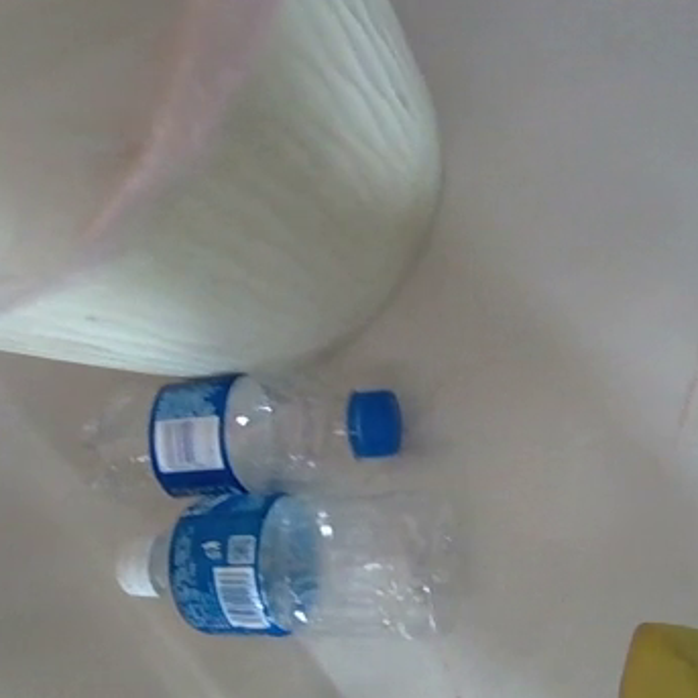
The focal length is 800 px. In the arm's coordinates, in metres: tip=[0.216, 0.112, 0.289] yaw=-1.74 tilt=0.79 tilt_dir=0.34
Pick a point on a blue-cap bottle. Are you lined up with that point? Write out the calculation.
Blue-cap bottle: at (243, 434)
Going straight down, the gripper lands at: (581, 575)
Error right in the picture ≈ -0.133 m
Error up in the picture ≈ 0.061 m
Picture right, in the arm's axes = (cos(yaw), sin(yaw)) = (cos(-1.74), sin(-1.74)) = (-0.168, -0.986)
Picture up, in the arm's axes = (-sin(yaw), cos(yaw)) = (0.986, -0.168)
Move = error right × picture right + error up × picture up = -0.133 × (-0.168, -0.986) + 0.061 × (0.986, -0.168) = (0.082, 0.121) m
Target = tip + move = (0.216, 0.112) + (0.082, 0.121) = (0.298, 0.233) m
Length of the move = √(0.082² + 0.121²) = 0.146 m
Lined up (within 0.02 m)? 0.146 ≥ 0.02, so no
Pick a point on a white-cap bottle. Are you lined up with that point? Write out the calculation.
White-cap bottle: at (283, 570)
Going straight down, the gripper lands at: (581, 575)
Error right in the picture ≈ -0.110 m
Error up in the picture ≈ 0.003 m
Picture right, in the arm's axes = (cos(yaw), sin(yaw)) = (cos(-1.74), sin(-1.74)) = (-0.168, -0.986)
Picture up, in the arm's axes = (-sin(yaw), cos(yaw)) = (0.986, -0.168)
Move = error right × picture right + error up × picture up = -0.110 × (-0.168, -0.986) + 0.003 × (0.986, -0.168) = (0.021, 0.108) m
Target = tip + move = (0.216, 0.112) + (0.021, 0.108) = (0.237, 0.220) m
Length of the move = √(0.021² + 0.108²) = 0.110 m
Lined up (within 0.02 m)? 0.110 ≥ 0.02, so no
